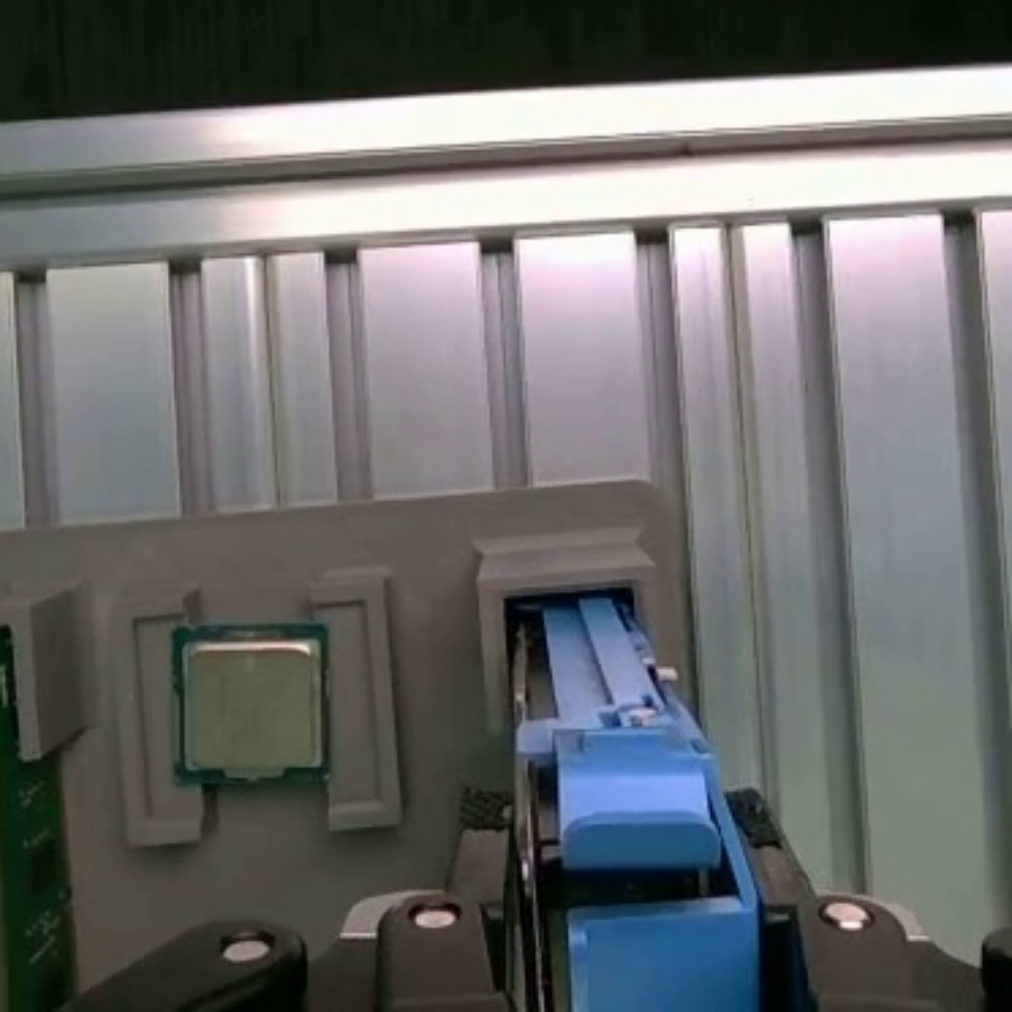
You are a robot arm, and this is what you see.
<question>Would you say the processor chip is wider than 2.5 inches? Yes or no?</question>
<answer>no</answer>
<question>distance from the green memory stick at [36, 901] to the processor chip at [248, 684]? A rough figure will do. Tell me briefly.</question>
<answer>My estimate is 3 inches.</answer>
